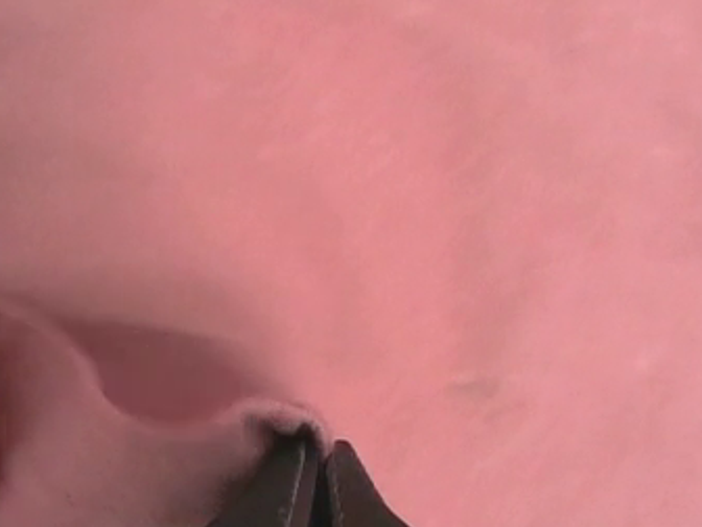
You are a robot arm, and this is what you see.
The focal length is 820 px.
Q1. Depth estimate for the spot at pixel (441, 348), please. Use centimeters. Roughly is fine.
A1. 18 centimeters

